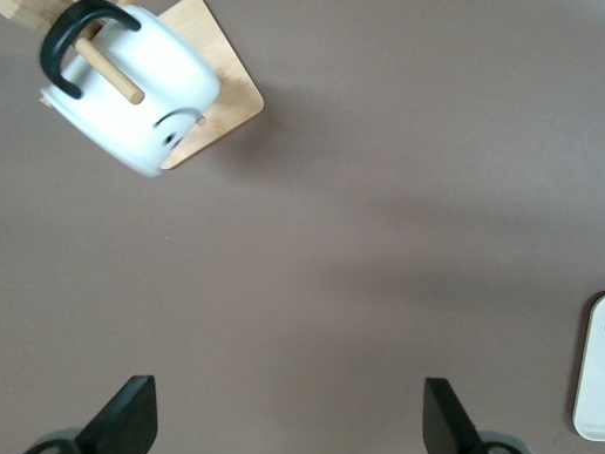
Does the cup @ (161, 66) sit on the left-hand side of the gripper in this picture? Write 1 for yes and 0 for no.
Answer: 1
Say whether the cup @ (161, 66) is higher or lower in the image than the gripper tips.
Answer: Higher.
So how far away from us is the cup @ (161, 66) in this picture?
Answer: Approximately 29.5 centimetres.
